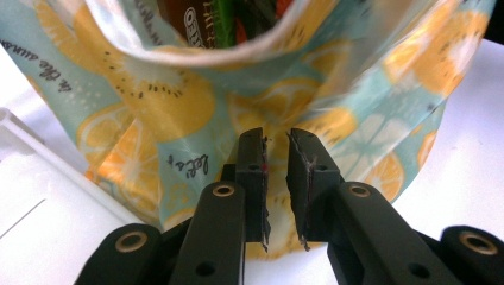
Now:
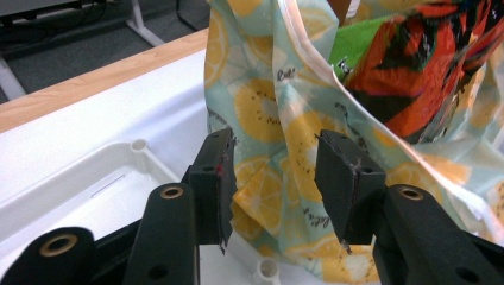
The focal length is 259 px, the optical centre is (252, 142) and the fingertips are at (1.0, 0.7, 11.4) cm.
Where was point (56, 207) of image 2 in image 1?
out of view
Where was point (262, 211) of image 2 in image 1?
[144, 180]
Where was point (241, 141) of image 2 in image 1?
[82, 84]
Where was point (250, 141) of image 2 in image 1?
[96, 82]
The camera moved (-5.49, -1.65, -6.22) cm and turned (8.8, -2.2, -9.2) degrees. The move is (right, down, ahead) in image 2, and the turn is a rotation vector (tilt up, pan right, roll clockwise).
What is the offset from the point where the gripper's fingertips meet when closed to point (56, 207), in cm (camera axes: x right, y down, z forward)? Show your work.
Same point in image 1: out of view, so can't triangulate
Depth ≈ 23.2 cm
Right of the camera = (x − centre x) × depth ÷ focal length = (56 − 252) × 23.2 ÷ 259 = -17.6 cm
Down from the camera = (y − centre y) × depth ÷ focal length = (207 − 142) × 23.2 ÷ 259 = 5.8 cm
Offset = (right, down, depth) − fingertips = (-17.6, 5.8, 23.2) − (1.0, 0.7, 11.4) = (-18.6, 5.1, 11.8) cm
Between the fingers? no
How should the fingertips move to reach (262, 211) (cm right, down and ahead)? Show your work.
Same point in image 1: (144, 180)
Lens distortion: small
With the camera's turn undone = (144, 180) rotated by (-8.8, 2.2, 9.2) degrees = (145, 203)
Shift in x = 145 − 262 = -117 px
Pixels from centre = 145 − 252 = -107 px
Depth = (focal length × move right − pixels from centre × move ahead) ÷ shift = (259 × (-5.49) − (-107) × (-6.22)) ÷ (-117) = (-1421.91 − 665.54) ÷ (-117) = -2087.45 ÷ (-117) = 17.8 cm
Right of the camera = (x − centre x) × depth ÷ focal length = (262 − 252) × 17.8 ÷ 259 = 0.7 cm
Down from the camera = (y − centre y) × depth ÷ focal length = (211 − 142) × 17.8 ÷ 259 = 4.7 cm
Offset = (right, down, depth) − fingertips = (0.7, 4.7, 17.8) − (1.0, 0.7, 11.4) = (-0.3, 4.0, 6.4) cm
Between the fingers? no
